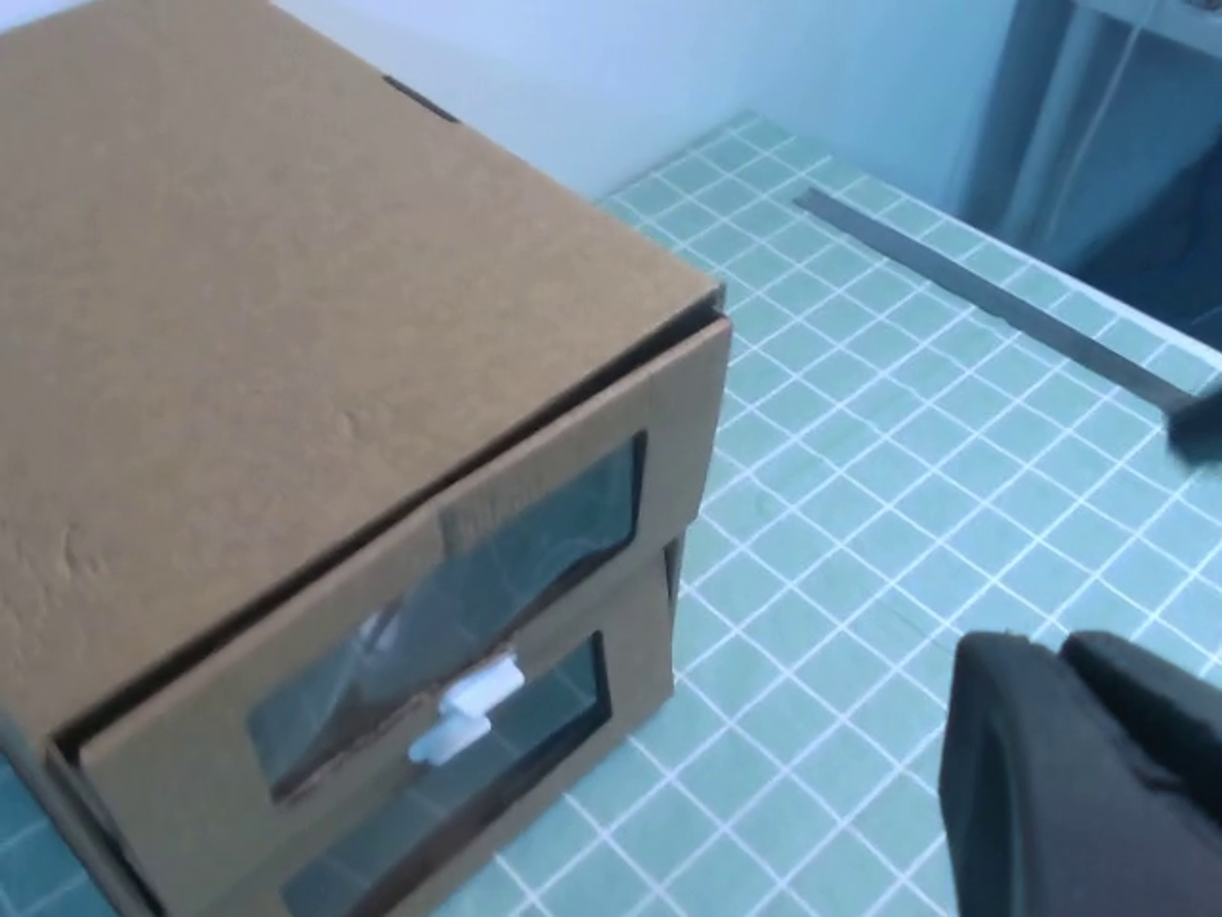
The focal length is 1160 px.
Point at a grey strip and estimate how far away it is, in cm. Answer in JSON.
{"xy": [986, 298], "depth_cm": 88.6}
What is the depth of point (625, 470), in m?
0.454
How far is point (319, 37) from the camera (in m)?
0.522
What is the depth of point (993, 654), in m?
0.109
